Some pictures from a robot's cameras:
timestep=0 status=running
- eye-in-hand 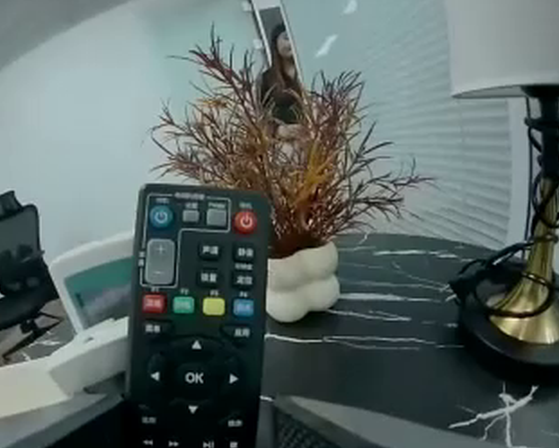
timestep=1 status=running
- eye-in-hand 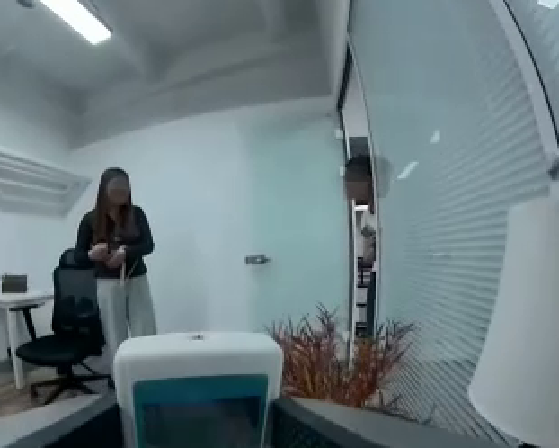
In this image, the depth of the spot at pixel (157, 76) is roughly 285.0 centimeters.
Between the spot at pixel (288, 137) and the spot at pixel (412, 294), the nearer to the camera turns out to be the spot at pixel (412, 294).
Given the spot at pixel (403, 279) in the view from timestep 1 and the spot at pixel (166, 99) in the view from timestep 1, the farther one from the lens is the spot at pixel (166, 99) in the view from timestep 1.
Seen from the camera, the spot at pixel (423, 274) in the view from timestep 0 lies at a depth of 38.0 centimeters.
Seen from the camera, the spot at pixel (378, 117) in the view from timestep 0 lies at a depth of 78.7 centimeters.
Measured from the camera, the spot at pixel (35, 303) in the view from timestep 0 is 112.9 centimeters away.
